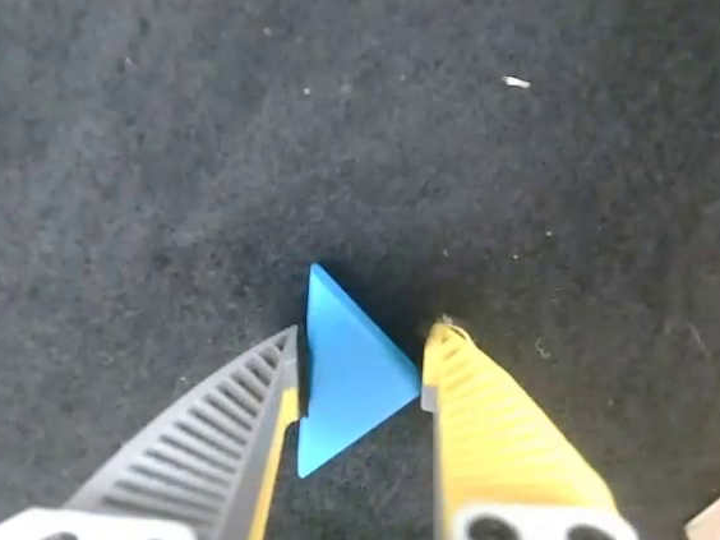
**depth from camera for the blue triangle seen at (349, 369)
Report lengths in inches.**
4.3in

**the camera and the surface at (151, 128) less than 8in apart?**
yes

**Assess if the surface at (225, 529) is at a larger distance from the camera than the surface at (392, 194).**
no

